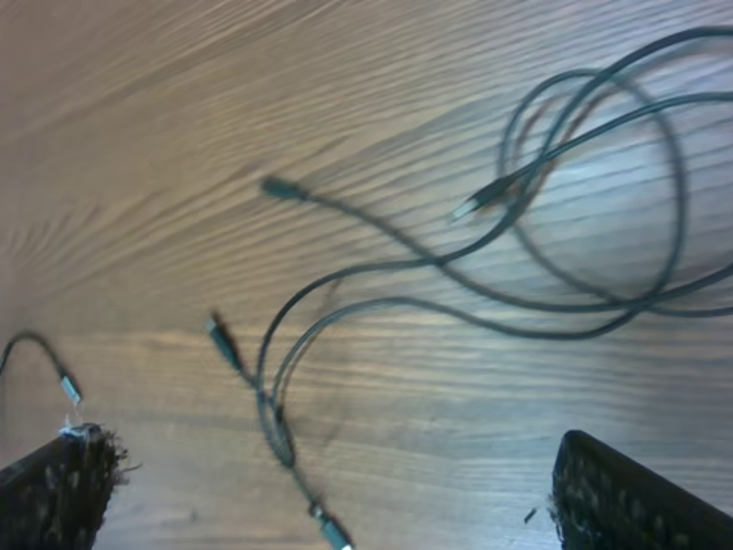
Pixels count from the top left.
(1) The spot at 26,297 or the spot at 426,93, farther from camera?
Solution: the spot at 26,297
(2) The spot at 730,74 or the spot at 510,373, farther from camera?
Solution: the spot at 510,373
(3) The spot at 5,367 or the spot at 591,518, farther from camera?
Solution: the spot at 5,367
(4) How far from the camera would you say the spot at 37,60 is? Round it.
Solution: 46 centimeters
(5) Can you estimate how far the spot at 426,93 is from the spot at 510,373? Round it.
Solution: 17 centimeters
